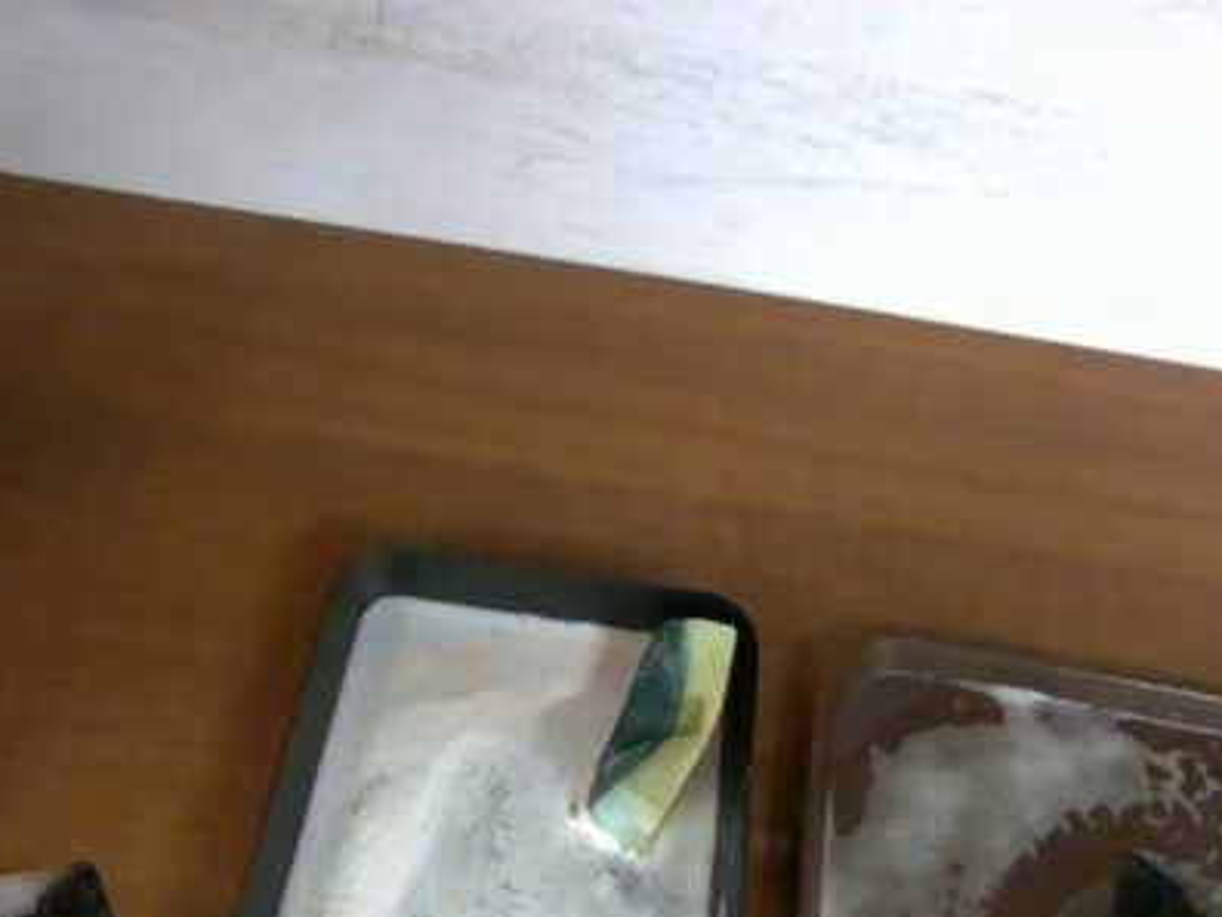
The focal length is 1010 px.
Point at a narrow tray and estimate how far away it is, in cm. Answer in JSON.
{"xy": [433, 575], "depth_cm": 46.3}
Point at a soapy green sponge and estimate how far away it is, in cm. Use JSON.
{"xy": [671, 708], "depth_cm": 41.0}
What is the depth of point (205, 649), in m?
0.453
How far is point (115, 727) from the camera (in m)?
0.432
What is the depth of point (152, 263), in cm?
56.3
